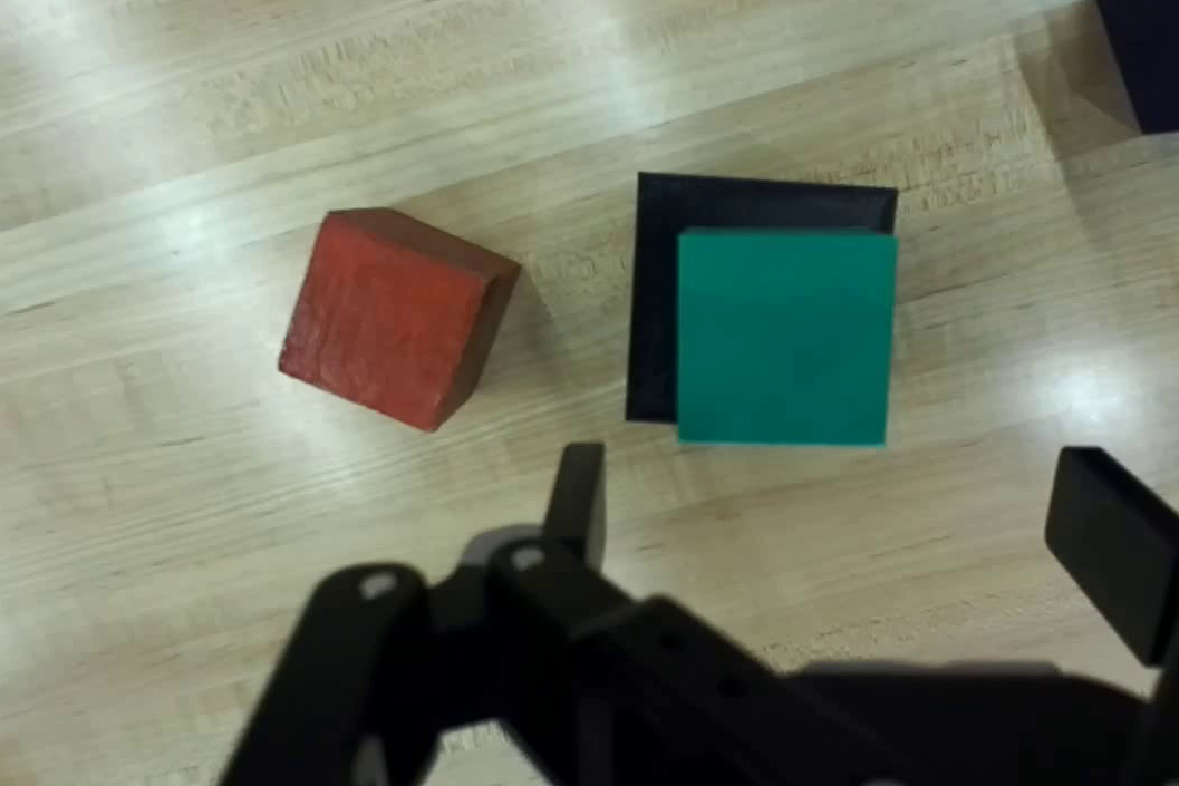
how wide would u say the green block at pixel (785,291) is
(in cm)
3.2 cm.
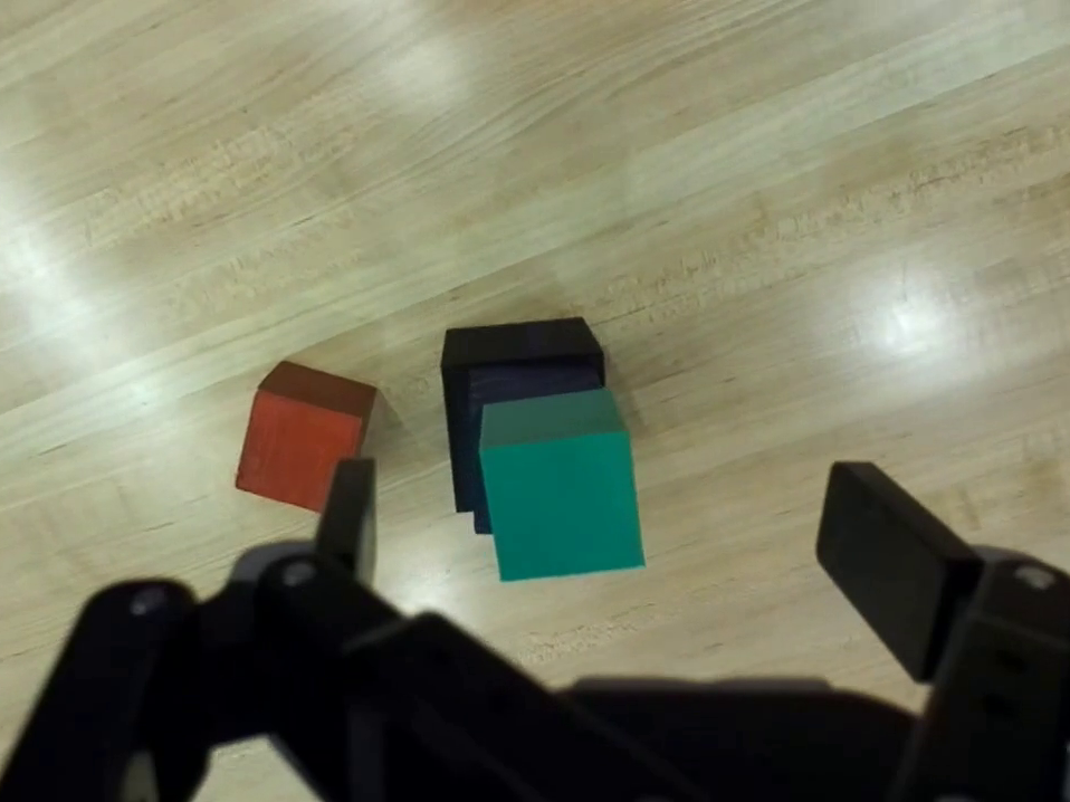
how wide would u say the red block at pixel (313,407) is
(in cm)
5.0 cm.
